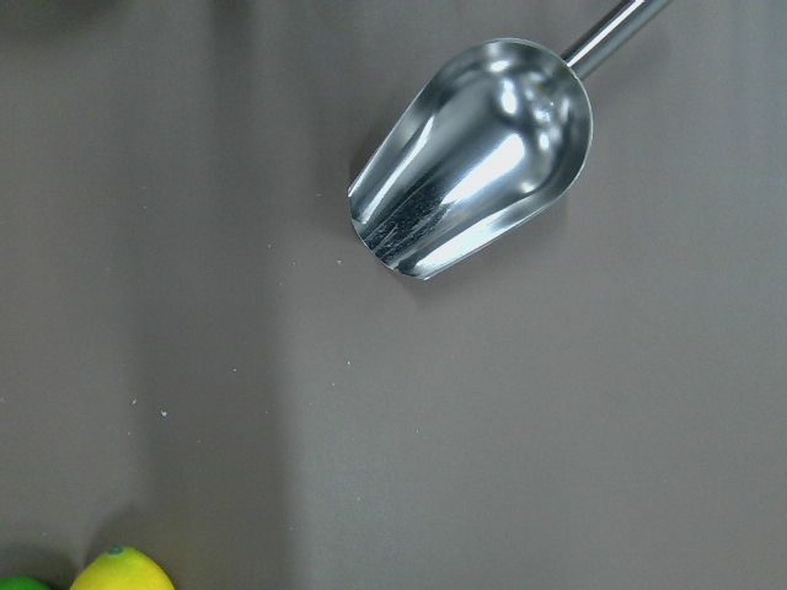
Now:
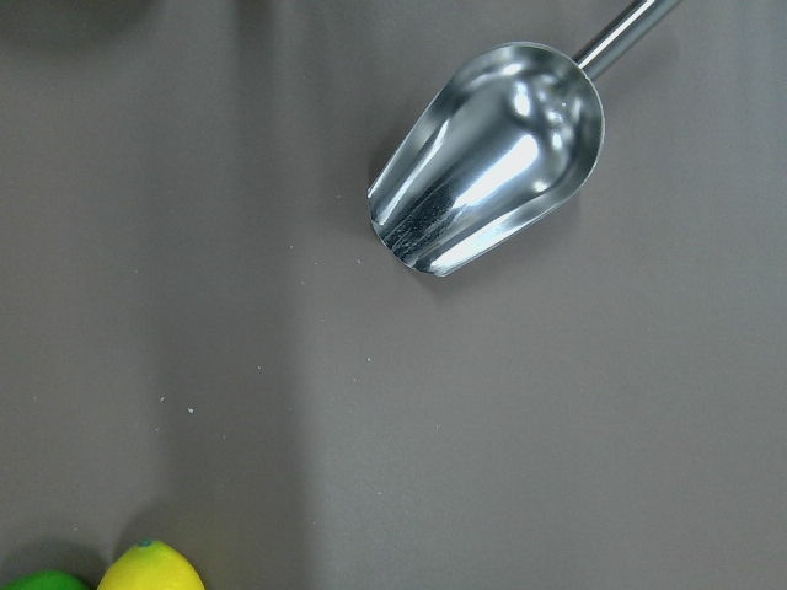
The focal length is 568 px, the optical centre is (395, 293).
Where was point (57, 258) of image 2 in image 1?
[24, 255]
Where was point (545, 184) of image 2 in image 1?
[532, 185]
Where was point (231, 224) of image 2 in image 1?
[207, 221]
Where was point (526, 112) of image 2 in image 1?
[513, 110]
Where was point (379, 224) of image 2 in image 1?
[361, 223]
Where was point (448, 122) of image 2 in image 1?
[433, 118]
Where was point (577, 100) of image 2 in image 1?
[565, 99]
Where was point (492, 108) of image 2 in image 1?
[478, 106]
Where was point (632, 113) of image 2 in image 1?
[622, 113]
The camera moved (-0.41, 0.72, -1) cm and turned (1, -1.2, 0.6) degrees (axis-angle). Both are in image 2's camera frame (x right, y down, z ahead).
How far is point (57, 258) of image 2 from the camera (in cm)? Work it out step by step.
In image 1: (24, 255)
Lens distortion: small
Without the rotation = (24, 255) rotated by (-1, 1.2, -0.6) degrees = (41, 269)
Disparity in x = 41 - 57 = -16 px
Pixels from centre = 41 - 395 = -354 px
Depth = (focal length × move right - pixels from centre × move ahead) / disparity = (568 × (-0.41) - (-354) × (-1)) / (-16) = (-232.88 - 354) / (-16) = -586.88 / (-16) = 36.7 cm
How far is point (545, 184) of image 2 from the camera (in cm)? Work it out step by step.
In image 1: (532, 185)
Lens distortion: small
Without the rotation = (532, 185) rotated by (-1, 1.2, -0.6) degrees = (543, 193)
Disparity in y = 193 - 184 = 9 px, too small to triangulate
Estimated depth ≈ 33.7 cm
